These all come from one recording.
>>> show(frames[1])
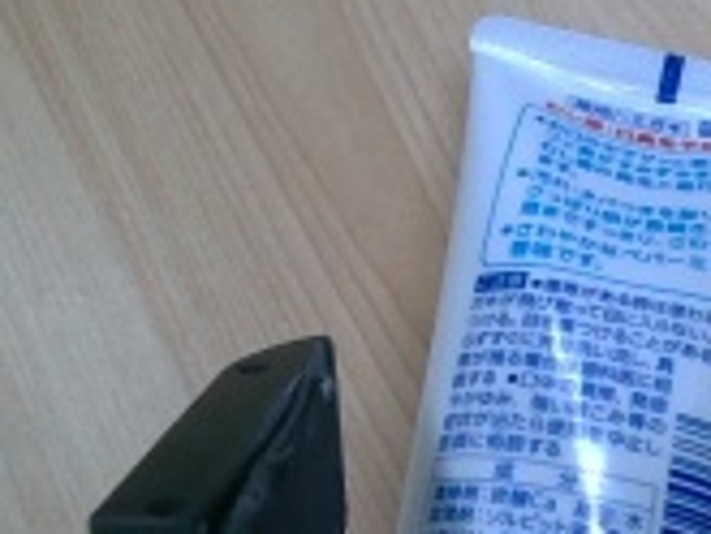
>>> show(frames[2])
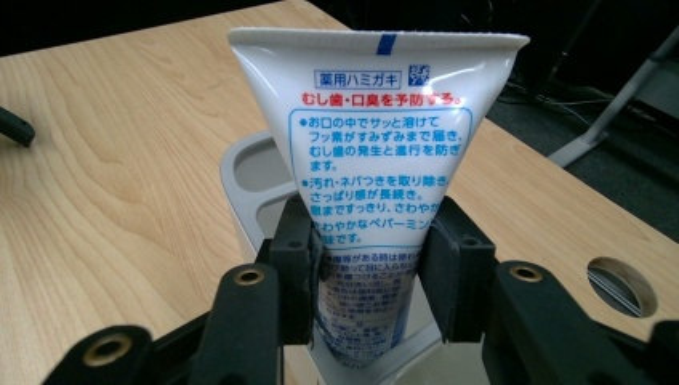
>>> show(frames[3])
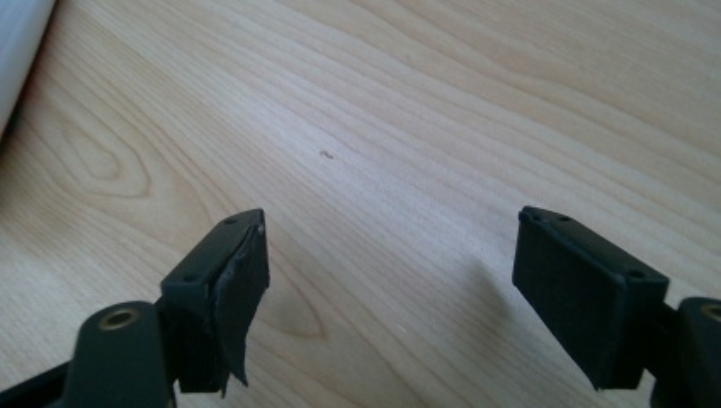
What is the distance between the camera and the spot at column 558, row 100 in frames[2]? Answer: Around 69.4 in
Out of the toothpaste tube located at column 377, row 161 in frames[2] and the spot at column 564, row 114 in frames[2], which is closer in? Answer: The toothpaste tube located at column 377, row 161 in frames[2]
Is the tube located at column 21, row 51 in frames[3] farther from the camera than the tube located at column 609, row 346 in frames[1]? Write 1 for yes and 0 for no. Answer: 1
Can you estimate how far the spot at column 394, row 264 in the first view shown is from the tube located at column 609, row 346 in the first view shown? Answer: Around 1.8 in
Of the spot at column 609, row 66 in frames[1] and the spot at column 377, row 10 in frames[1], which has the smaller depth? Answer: The spot at column 609, row 66 in frames[1]
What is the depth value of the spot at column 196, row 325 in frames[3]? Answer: Around 2.4 in
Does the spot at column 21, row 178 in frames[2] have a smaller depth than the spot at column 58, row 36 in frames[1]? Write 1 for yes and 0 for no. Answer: 0
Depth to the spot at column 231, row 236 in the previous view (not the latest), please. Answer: Around 10.3 in
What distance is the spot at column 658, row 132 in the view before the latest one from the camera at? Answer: Around 65.9 in
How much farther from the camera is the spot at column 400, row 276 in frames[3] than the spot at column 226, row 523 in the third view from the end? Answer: 1.7 in
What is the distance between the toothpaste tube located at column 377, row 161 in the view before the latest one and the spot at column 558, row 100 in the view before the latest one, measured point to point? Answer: Around 81.6 in
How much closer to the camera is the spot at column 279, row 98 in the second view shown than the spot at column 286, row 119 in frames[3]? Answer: 2.5 in
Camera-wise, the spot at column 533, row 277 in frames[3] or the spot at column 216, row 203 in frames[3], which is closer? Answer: The spot at column 533, row 277 in frames[3]
